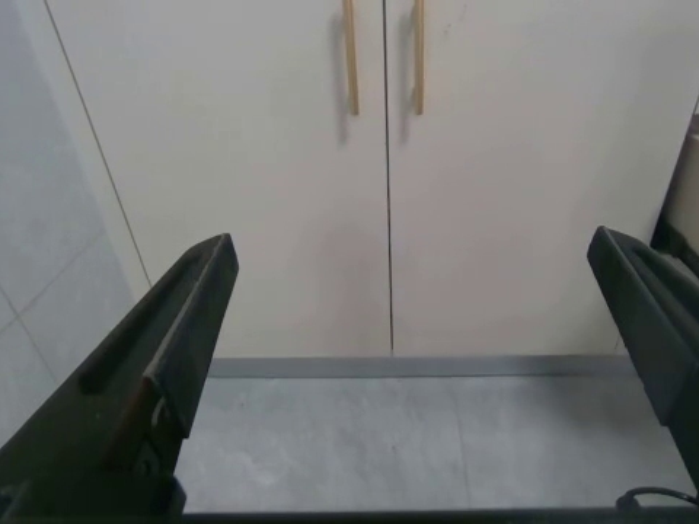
Input: I need the actual distance from the cabinet doors near 382,160 to the spot at pixel 453,176, not the on-screen one.
A. 0.156 meters B. 0.073 meters C. 0.107 meters
Output: C. 0.107 meters
Input: I'm trying to tell which is farther from the camera, the spot at pixel 32,334 or the spot at pixel 475,248.
A. the spot at pixel 475,248 B. the spot at pixel 32,334
Output: A. the spot at pixel 475,248
Input: From this vantage point, how far off is the cabinet doors near 382,160?
A. 0.334 meters B. 0.670 meters C. 0.166 meters
Output: B. 0.670 meters
Input: Quick one: depth of the spot at pixel 25,40?
A. 1.027 meters B. 0.587 meters
Output: B. 0.587 meters
Input: how far away is the spot at pixel 191,127 from the camera in this shot
A. 0.654 meters B. 4.581 meters C. 2.394 meters D. 1.251 meters
Output: A. 0.654 meters
Input: Need depth of the spot at pixel 506,227 from the camera.
A. 0.158 meters B. 0.723 meters C. 0.074 meters D. 0.338 meters
Output: B. 0.723 meters
Input: From the viewpoint of this shot, is the spot at pixel 452,328 under 1 meter away?
A. Yes B. No
Output: A. Yes
